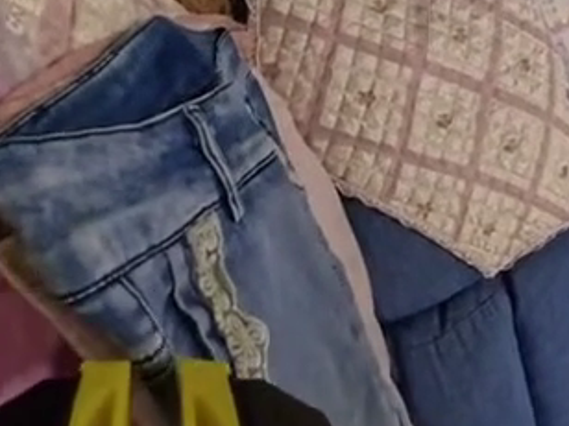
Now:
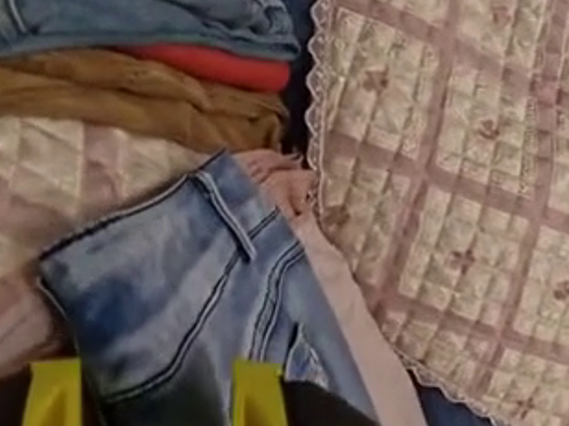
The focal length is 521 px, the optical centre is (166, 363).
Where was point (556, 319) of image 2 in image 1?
[441, 143]
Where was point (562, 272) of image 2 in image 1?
[442, 107]
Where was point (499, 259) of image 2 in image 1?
[393, 97]
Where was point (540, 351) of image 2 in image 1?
[431, 166]
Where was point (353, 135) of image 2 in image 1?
[281, 10]
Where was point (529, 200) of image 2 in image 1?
[412, 55]
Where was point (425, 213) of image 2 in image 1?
[336, 64]
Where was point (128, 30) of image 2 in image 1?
out of view
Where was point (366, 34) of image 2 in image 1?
out of view
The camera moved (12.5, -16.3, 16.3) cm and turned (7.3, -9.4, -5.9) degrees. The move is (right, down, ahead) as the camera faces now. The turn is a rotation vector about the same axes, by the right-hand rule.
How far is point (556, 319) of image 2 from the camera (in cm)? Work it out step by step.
Match in image 1: (441, 143)
Lens distortion: too large to triangulate
Depth by eye: about 52.5 cm
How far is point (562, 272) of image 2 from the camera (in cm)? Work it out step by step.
Match in image 1: (442, 107)
Lens distortion: too large to triangulate
Depth by eye: about 50.9 cm
